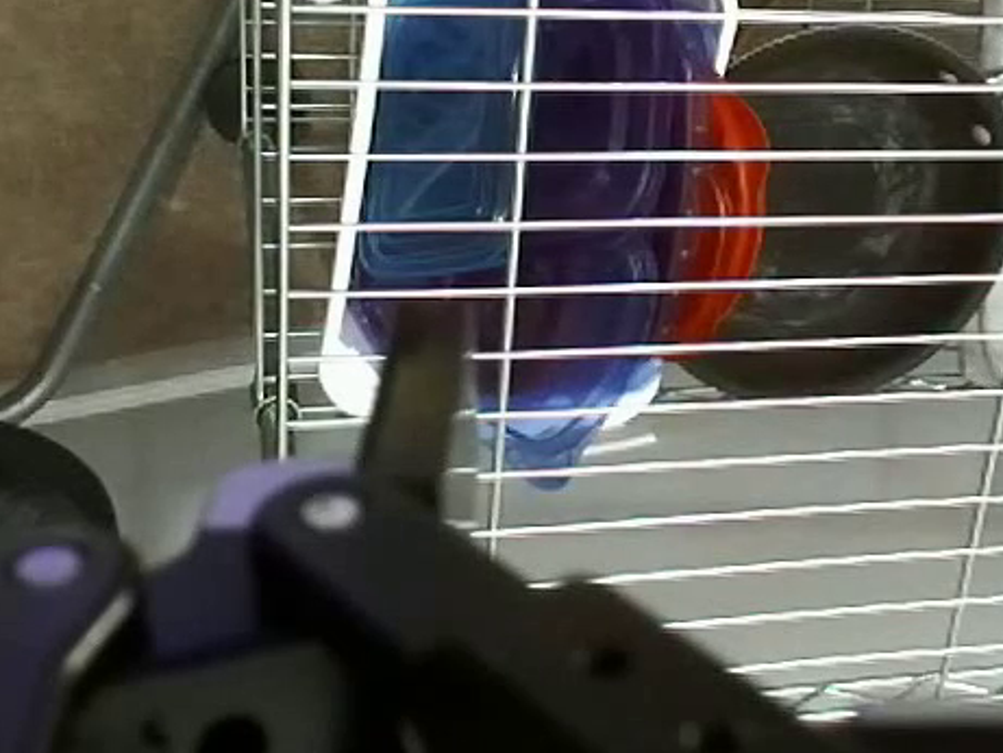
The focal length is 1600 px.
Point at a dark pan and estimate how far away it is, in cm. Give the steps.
Location: (864, 120)
Opposite edges: (829, 391), (891, 29)
Apparent span = √((891 - 829)² + (391 - 29)²) = 367 px
Real span ≈ 21.7 cm
Distance from the camera = focal length · real span / apparent span = 1600 · 21.7 / 367 = 94.6 cm
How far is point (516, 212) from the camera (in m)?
0.819
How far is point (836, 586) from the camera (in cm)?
123.7
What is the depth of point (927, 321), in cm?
95.2
